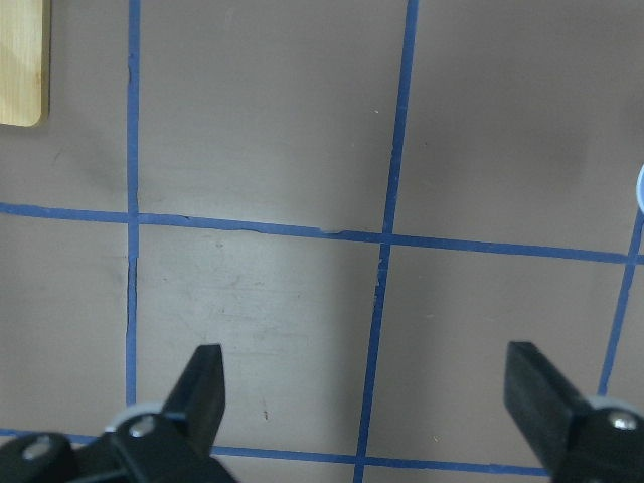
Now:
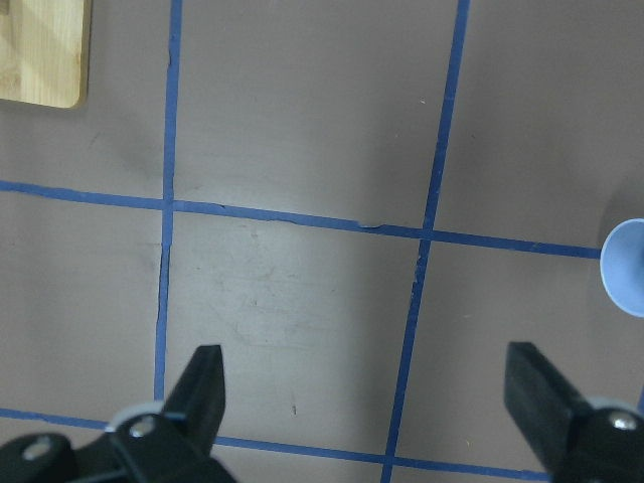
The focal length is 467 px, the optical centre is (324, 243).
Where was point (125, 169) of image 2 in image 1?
[89, 184]
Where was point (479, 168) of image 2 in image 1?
[434, 173]
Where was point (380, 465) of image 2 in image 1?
[352, 465]
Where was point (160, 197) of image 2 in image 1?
[125, 211]
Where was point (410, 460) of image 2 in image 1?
[381, 459]
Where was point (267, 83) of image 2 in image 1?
[226, 96]
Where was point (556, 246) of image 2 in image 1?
[512, 245]
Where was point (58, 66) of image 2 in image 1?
[19, 86]
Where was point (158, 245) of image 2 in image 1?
[124, 257]
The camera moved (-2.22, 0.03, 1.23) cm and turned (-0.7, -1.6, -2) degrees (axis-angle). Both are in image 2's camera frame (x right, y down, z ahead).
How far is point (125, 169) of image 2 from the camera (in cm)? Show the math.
Match in image 1: (89, 184)
Lens distortion: small
With the camera's turn undone = (89, 184) rotated by (0.7, 1.6, 2) degrees = (107, 171)
Parallax in x = 107 - 125 = -18 px
Pixels from centre = 107 - 324 = -217 px
Depth = (focal length * move right - pixels from centre * move ahead) / parallax = (467 * (-2.22) - (-217) * 1.23) / (-18) = (-1036.74 - (-266.91)) / (-18) = -769.83 / (-18) = 42.8 cm
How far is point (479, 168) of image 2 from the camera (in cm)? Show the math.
Match in image 1: (434, 173)
Lens distortion: small
With the camera's turn undone = (434, 173) rotated by (0.7, 1.6, 2) degrees = (451, 171)
Parallax in x = 451 - 479 = -28 px
Pixels from centre = 451 - 324 = 127 px
Depth = (focal length * move right - pixels from centre * move ahead) / parallax = (467 * (-2.22) - 127 * 1.23) / (-28) = (-1036.74 - 156.21) / (-28) = -1192.95 / (-28) = 42.6 cm
